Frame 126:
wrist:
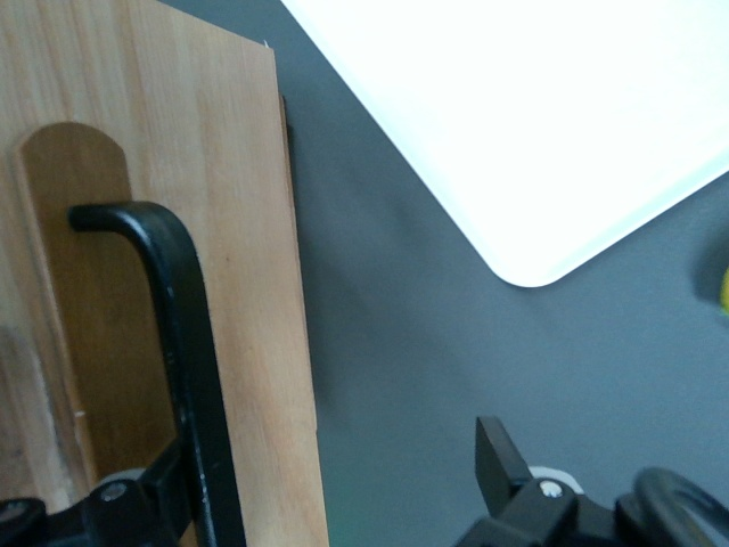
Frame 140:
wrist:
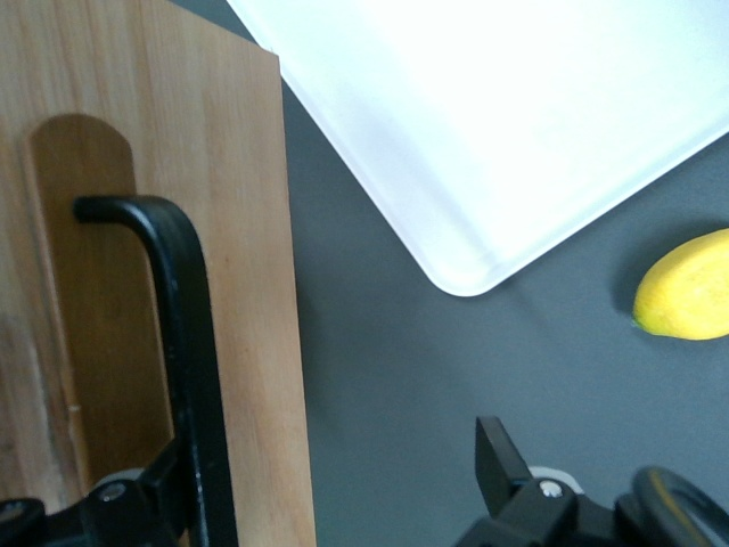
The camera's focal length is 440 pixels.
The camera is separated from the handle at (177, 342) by 4.4 inches.
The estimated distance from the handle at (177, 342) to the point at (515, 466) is 3.6 inches.
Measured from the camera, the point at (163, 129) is 5.9 inches away.
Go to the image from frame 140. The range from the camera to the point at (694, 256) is 10.2 inches.
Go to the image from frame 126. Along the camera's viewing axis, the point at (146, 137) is 5.7 inches out.
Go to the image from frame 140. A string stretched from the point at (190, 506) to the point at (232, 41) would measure 6.8 inches.
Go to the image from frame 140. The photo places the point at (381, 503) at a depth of 16.9 inches.
